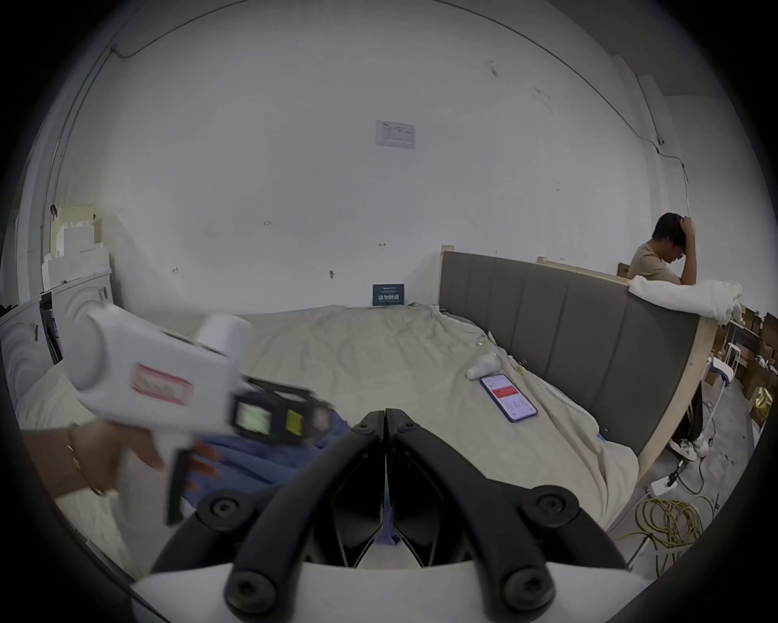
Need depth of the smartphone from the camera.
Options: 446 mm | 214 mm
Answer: 446 mm
